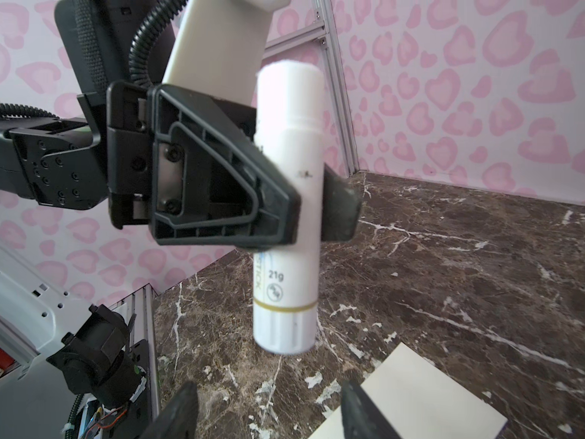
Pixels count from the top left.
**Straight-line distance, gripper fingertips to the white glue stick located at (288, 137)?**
3.1 inches

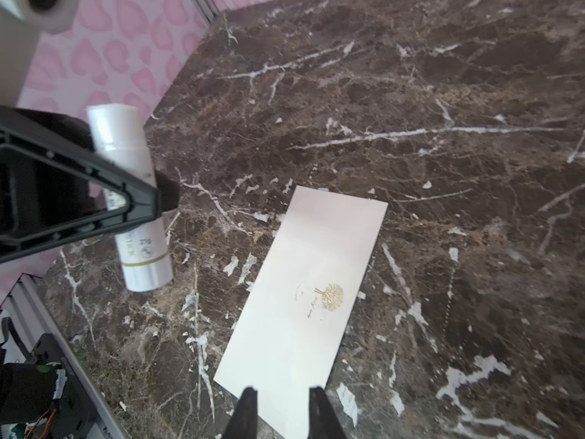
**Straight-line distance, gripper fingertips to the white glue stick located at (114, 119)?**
5.1 inches

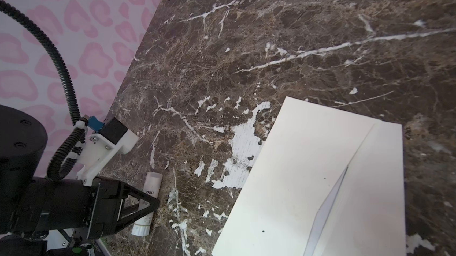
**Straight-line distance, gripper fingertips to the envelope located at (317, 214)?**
5.0 inches

